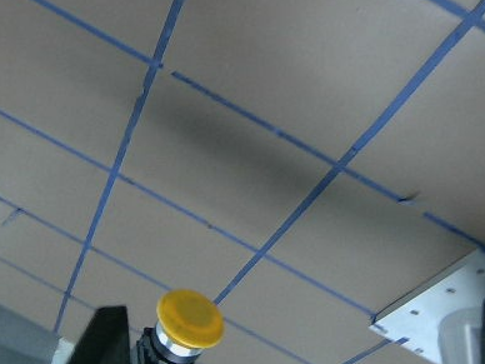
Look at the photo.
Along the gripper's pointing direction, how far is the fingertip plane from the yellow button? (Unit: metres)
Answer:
Around 0.275 metres
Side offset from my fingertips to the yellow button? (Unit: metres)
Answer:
Left: 0.065 metres
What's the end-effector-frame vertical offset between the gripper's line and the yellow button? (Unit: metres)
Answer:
Down: 0.138 metres
